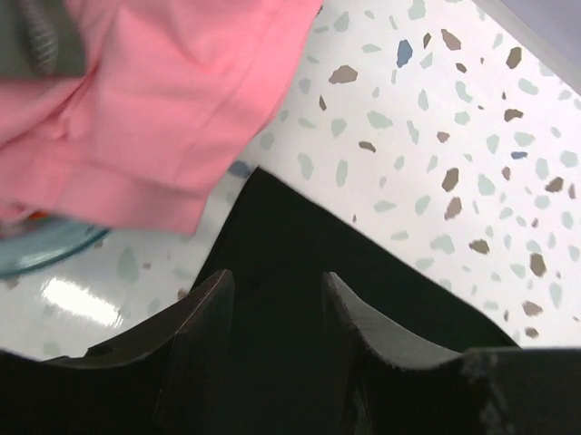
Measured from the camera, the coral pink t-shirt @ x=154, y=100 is 13.6 centimetres away.
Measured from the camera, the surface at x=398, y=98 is 26.5 centimetres away.
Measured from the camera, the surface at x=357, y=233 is 25.8 centimetres away.
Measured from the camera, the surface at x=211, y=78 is 13.9 centimetres away.
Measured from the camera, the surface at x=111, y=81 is 13.5 centimetres away.
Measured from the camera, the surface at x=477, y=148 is 28.3 centimetres away.
